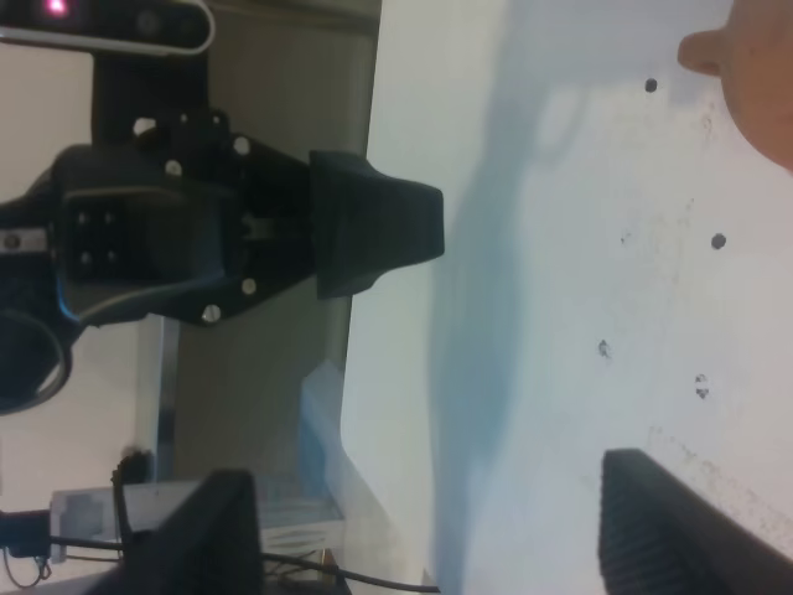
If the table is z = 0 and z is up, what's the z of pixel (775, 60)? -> Its height is 4.0 centimetres.
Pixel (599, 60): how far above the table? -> Its height is 0.0 centimetres.
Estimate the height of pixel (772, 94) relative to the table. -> It's 3.8 centimetres up.
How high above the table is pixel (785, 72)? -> Its height is 3.9 centimetres.
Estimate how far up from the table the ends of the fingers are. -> The drop is 21.4 centimetres.
